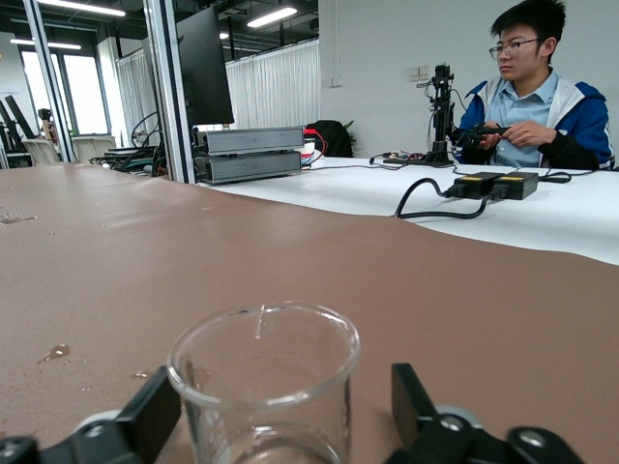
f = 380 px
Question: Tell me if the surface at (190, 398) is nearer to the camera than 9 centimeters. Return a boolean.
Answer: false

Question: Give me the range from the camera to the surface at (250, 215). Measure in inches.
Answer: 20.0 inches

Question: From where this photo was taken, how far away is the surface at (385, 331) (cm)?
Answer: 21.5 centimeters

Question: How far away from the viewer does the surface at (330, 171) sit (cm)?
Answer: 102.0 centimeters

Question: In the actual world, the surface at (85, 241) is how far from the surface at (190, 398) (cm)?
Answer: 36.9 centimeters

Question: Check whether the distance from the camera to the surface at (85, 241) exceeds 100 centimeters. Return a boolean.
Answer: false

